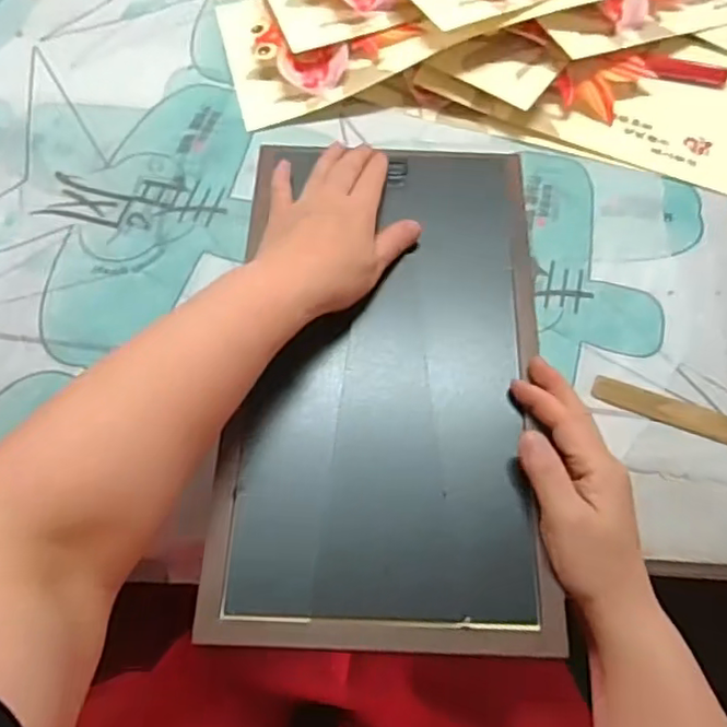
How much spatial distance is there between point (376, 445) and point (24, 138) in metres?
0.420

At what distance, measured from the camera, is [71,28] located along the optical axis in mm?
629

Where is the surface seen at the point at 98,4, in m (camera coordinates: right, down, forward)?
(-0.261, -0.355, 0.644)

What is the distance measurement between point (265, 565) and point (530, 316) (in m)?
0.232

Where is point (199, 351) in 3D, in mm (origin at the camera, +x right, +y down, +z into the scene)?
(-83, -7, 337)

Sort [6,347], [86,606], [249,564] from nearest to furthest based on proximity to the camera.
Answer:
[86,606], [249,564], [6,347]

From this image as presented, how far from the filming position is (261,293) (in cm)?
36.8

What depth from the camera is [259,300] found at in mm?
366

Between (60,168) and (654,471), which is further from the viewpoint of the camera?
(60,168)

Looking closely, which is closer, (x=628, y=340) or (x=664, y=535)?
(x=664, y=535)

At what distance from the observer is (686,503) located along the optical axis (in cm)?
43.7

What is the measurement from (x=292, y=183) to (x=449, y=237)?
122mm

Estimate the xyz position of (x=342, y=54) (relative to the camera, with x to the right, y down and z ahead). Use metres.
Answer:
(-0.018, -0.272, 0.573)

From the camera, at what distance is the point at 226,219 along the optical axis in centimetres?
53.0

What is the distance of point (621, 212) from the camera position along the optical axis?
0.539 m

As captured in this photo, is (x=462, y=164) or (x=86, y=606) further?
(x=462, y=164)

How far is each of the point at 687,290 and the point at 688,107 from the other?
0.657 ft

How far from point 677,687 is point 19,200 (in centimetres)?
57.0

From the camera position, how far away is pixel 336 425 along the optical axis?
40.7 cm

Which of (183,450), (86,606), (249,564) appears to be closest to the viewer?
(86,606)

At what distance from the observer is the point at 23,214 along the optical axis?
21.03 inches

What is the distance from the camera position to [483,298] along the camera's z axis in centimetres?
45.2

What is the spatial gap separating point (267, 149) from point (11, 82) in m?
0.275
